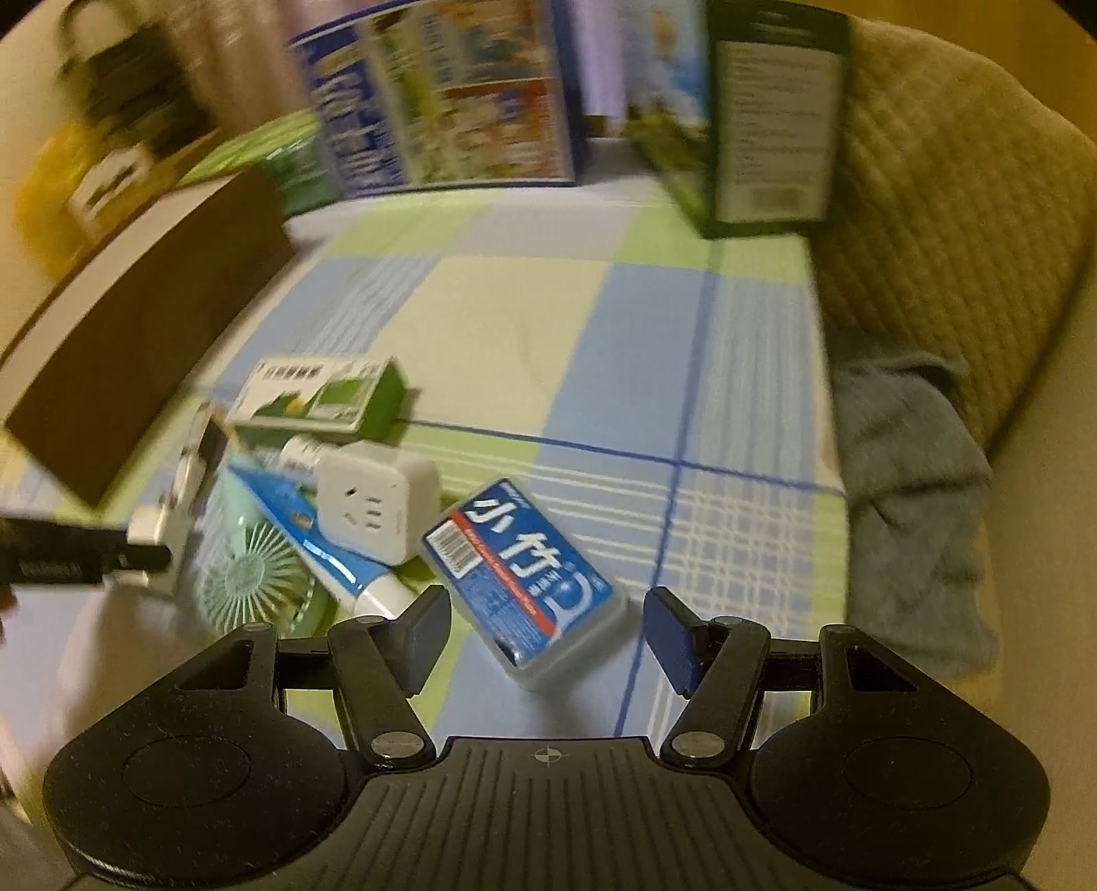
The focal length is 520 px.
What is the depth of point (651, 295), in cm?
33.7
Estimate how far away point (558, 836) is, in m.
0.043
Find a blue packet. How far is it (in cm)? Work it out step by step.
Location: (524, 572)
Edge pixels: (470, 624), (571, 541)
Apparent size = sqrt((571 - 470)^2 + (624 - 541)^2) = 131 px
Physical size: about 5.3 cm
Depth = focal length * physical size / apparent size = 520 * 5.3 / 131 = 21.0 cm
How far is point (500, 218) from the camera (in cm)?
42.7
